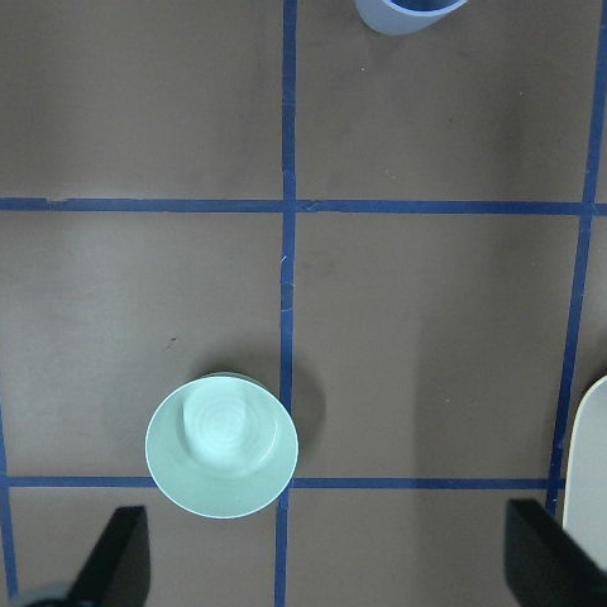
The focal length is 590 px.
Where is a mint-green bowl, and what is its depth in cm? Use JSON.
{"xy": [221, 448], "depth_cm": 50.3}
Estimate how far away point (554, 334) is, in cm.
48.7
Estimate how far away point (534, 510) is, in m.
0.136
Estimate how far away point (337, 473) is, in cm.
51.1
